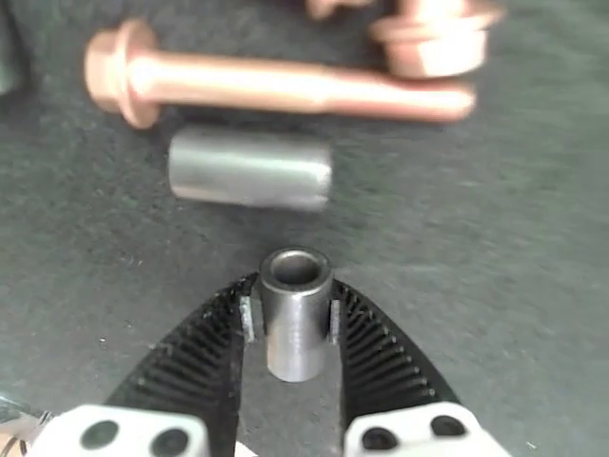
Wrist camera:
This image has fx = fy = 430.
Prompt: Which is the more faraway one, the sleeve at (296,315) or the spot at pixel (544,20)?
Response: The sleeve at (296,315).

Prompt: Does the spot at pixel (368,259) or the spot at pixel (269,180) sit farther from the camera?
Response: The spot at pixel (368,259).

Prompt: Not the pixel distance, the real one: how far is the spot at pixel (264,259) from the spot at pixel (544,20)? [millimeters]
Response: Approximately 88mm.

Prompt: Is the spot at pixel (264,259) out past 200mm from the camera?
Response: Nope.

